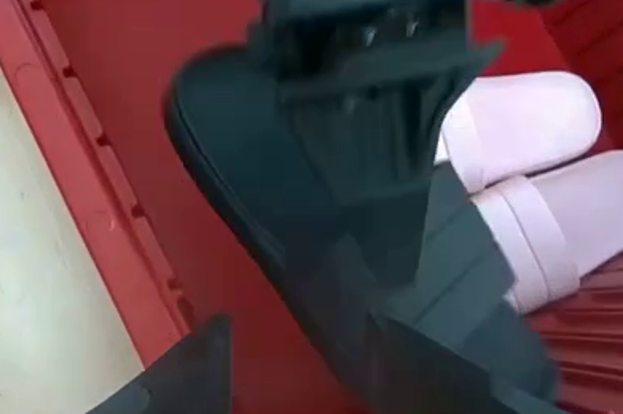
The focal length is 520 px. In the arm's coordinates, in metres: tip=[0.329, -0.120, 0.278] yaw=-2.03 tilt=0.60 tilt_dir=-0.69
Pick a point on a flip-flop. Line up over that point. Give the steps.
Flip-flop: pixel (523, 120)
Where the gripper would land: (211, 347)
Error right in the picture ≈ 0.238 m
Error up in the picture ≈ 0.175 m
Picture right, in the arm's axes = (cos(yaw), sin(yaw)) = (cos(-2.03), sin(-2.03)) = (-0.443, -0.896)
Picture up, in the arm's axes = (-sin(yaw), cos(yaw)) = (0.896, -0.443)
Move = error right × picture right + error up × picture up = 0.238 × (-0.443, -0.896) + 0.175 × (0.896, -0.443) = (0.051, -0.291) m
Goal = tip + move = (0.329, -0.120) + (0.051, -0.291) = (0.380, -0.411) m
Distance to move = √(0.051² + (-0.291)²) = 0.295 m
Already lined up (within 0.02 m)? 0.295 ≥ 0.02, so no
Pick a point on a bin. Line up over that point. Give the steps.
Bin: pixel (97, 19)
Where the gripper would land: (211, 347)
Error right in the picture ≈ -0.094 m
Error up in the picture ≈ 0.249 m
Picture right, in the arm's axes = (cos(yaw), sin(yaw)) = (cos(-2.03), sin(-2.03)) = (-0.443, -0.896)
Picture up, in the arm's axes = (-sin(yaw), cos(yaw)) = (0.896, -0.443)
Move = error right × picture right + error up × picture up = -0.094 × (-0.443, -0.896) + 0.249 × (0.896, -0.443) = (0.265, -0.026) m
Goal = tip + move = (0.329, -0.120) + (0.265, -0.026) = (0.594, -0.146) m
Distance to move = √(0.265² + (-0.026)²) = 0.266 m
Already lined up (within 0.02 m)? 0.266 ≥ 0.02, so no
